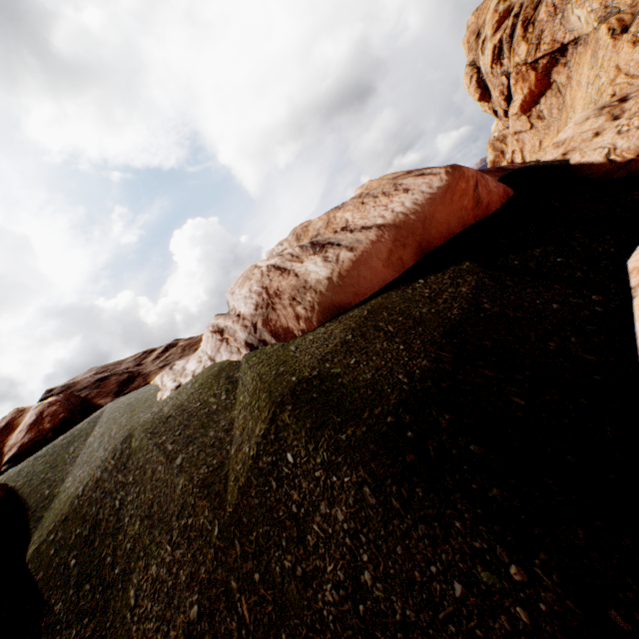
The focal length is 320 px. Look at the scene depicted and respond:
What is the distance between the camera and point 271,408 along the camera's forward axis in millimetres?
3596

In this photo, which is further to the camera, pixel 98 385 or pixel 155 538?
pixel 98 385

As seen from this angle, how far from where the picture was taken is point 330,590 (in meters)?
2.36

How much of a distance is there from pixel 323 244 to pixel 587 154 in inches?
214

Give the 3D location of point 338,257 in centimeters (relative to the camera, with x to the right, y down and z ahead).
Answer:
(33, -107, 546)

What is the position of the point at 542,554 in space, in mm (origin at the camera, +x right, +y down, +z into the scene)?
(1441, 1518, 2062)

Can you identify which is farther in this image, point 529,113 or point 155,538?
point 529,113

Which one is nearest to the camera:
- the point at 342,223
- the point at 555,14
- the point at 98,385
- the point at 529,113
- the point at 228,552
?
the point at 228,552

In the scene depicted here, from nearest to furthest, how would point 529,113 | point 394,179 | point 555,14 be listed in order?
point 394,179 → point 555,14 → point 529,113

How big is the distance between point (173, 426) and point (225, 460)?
122cm

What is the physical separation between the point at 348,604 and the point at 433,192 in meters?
5.61

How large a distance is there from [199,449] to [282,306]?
2.46 m

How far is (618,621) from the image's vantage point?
1.83 meters

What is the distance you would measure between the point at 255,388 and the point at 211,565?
1.85 m

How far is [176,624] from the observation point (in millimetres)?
2715

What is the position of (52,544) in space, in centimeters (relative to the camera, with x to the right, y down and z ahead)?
(-327, 275, 391)

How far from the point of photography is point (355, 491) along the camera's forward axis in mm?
2660

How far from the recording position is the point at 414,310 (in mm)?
4148

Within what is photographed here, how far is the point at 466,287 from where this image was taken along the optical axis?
4.13 metres

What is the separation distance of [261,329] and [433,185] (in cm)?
391

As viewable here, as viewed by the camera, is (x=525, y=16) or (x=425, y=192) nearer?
(x=425, y=192)

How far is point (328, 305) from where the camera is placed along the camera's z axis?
4922mm

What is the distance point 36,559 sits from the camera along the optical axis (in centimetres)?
386
